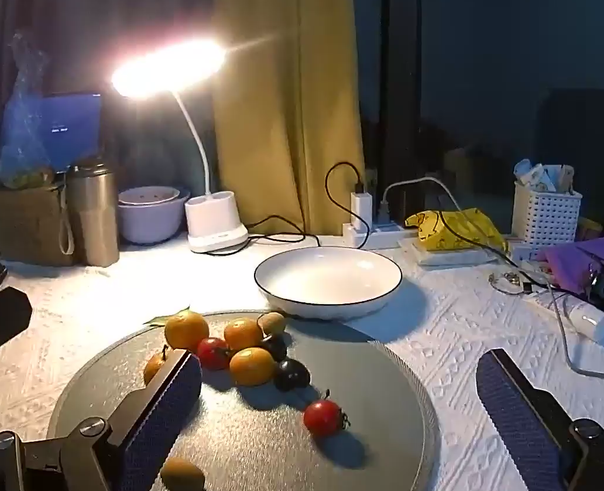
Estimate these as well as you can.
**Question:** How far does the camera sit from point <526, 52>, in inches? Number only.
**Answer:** 22.1

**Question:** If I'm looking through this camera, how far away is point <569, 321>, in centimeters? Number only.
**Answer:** 31.1

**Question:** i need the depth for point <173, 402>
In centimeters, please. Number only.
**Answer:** 8.8

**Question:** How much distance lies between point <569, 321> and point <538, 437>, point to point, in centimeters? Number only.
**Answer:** 34.7

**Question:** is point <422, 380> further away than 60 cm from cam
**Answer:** No

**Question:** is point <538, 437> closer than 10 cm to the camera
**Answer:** Yes

